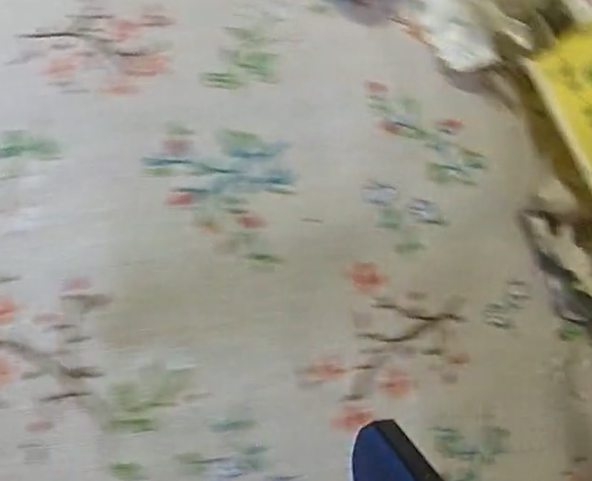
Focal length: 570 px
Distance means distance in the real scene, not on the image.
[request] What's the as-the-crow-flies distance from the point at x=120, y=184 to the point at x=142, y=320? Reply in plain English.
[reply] The distance from the point at x=120, y=184 to the point at x=142, y=320 is 4.4cm.
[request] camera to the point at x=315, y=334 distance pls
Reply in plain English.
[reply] Along the camera's viewing axis, the point at x=315, y=334 is 16.8cm out.
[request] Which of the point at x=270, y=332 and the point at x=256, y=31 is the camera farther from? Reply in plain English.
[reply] As for the point at x=270, y=332 and the point at x=256, y=31, the farther away is the point at x=256, y=31.
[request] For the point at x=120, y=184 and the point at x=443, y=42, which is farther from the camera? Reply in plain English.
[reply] When the point at x=120, y=184 and the point at x=443, y=42 are compared by camera distance, the farther is the point at x=443, y=42.
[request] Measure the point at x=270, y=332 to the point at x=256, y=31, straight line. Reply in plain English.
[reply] The direct distance between the point at x=270, y=332 and the point at x=256, y=31 works out to 11.1cm.
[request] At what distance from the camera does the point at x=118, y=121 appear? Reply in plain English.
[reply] The depth of the point at x=118, y=121 is 17.7cm.
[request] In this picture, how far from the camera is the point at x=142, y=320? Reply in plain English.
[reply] Looking through the camera, the point at x=142, y=320 is about 15.7cm away.
